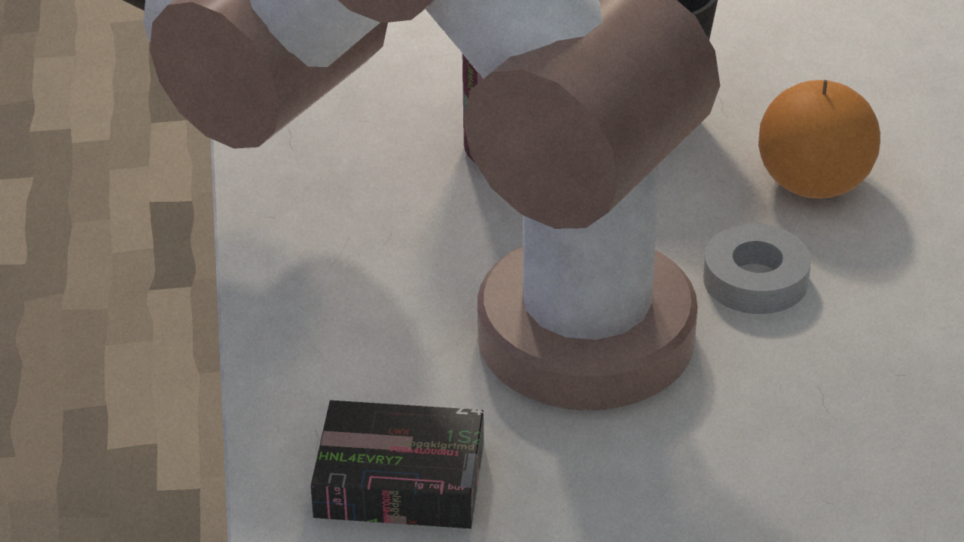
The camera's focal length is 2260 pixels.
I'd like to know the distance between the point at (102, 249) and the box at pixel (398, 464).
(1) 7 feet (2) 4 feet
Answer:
(2) 4 feet
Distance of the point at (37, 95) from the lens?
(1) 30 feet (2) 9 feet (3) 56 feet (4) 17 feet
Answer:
(2) 9 feet
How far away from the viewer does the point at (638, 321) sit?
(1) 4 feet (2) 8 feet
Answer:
(1) 4 feet
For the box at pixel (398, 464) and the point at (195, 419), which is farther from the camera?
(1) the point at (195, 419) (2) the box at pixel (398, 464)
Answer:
(1) the point at (195, 419)
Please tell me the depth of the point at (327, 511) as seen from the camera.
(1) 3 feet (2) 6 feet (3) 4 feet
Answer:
(3) 4 feet
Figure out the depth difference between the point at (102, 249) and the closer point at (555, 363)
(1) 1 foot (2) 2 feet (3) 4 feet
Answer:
(3) 4 feet
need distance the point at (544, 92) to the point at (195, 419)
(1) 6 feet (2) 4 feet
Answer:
(2) 4 feet
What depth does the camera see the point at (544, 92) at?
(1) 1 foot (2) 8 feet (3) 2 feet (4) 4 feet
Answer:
(4) 4 feet
